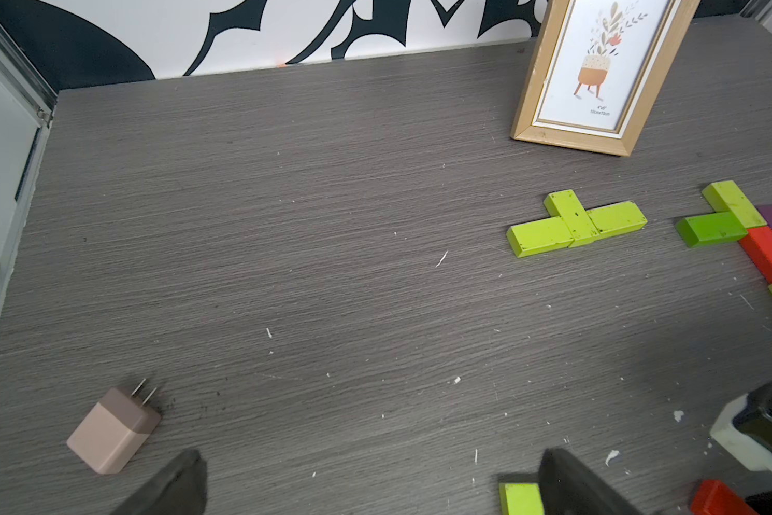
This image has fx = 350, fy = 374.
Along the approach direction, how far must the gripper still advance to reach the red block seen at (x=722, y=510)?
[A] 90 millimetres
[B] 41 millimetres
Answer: [A]
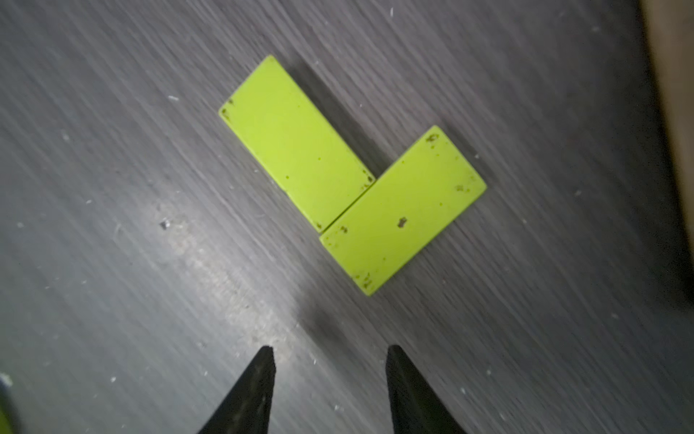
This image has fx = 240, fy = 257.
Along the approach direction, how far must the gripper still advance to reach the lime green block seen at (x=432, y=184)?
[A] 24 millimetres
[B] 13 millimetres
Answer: [A]
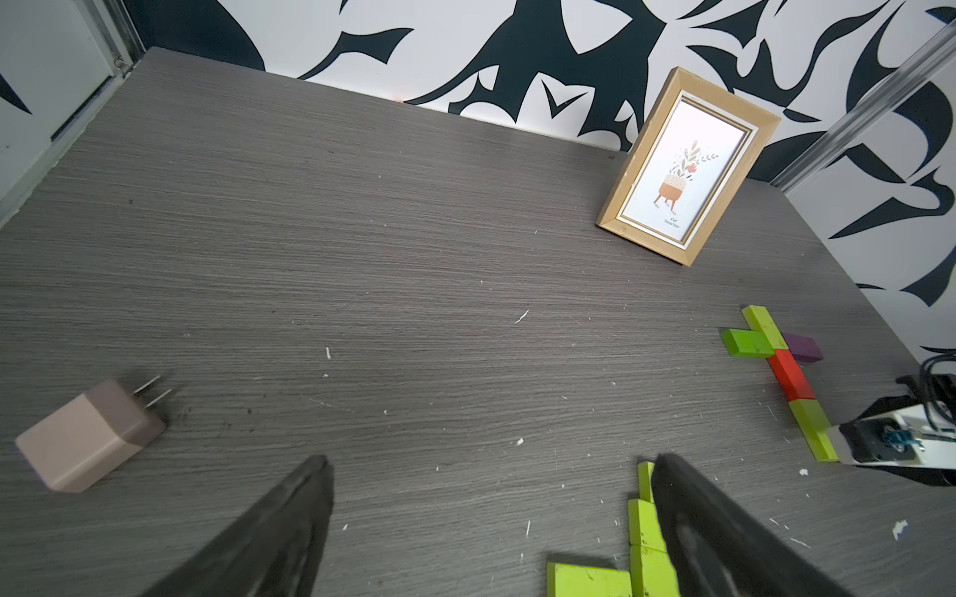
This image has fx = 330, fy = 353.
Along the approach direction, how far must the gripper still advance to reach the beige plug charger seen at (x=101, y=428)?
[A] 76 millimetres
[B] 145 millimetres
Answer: [A]
